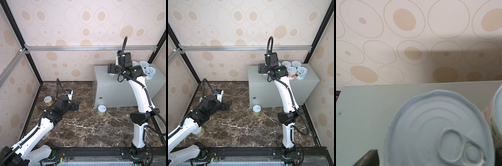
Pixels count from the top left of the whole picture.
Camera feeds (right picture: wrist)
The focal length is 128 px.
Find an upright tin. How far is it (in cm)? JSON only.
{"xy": [437, 143], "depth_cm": 8.8}
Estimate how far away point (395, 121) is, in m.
0.096
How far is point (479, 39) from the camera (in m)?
0.360
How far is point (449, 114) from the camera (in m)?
0.099
